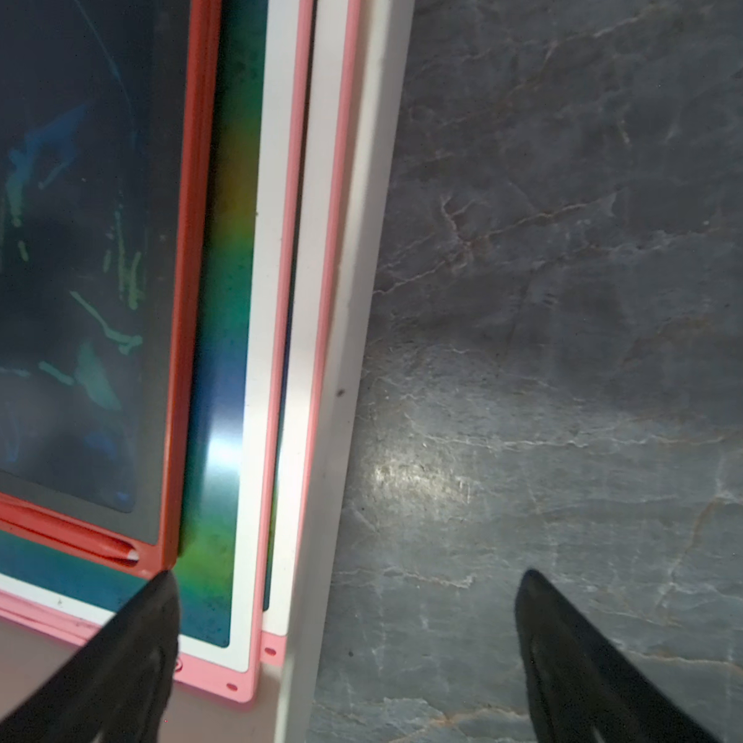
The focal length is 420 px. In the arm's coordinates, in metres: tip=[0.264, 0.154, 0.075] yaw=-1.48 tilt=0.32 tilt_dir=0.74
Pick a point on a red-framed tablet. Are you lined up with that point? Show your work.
Red-framed tablet: pixel (4, 127)
Where the gripper would land: (382, 465)
Gap right in the picture ≈ -0.112 m
Gap up in the picture ≈ 0.107 m
Picture right, in the arm's axes = (cos(yaw), sin(yaw)) = (cos(-1.48), sin(-1.48)) = (0.091, -0.996)
Picture up, in the arm's axes = (-sin(yaw), cos(yaw)) = (0.996, 0.091)
Move = gap right × picture right + gap up × picture up = -0.112 × (0.091, -0.996) + 0.107 × (0.996, 0.091) = (0.096, 0.121) m
New position = tip + move = (0.264, 0.154) + (0.096, 0.121) = (0.360, 0.275) m
Length of the move = √(0.096² + 0.121²) = 0.154 m
Lined up (within 0.02 m)? 0.154 ≥ 0.02, so no
